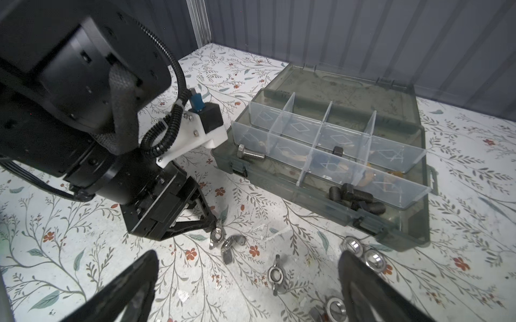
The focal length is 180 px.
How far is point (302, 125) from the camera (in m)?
0.331
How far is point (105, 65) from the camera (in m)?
0.099
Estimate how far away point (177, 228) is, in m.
0.202
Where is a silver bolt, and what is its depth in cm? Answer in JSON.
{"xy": [251, 153], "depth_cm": 33.0}
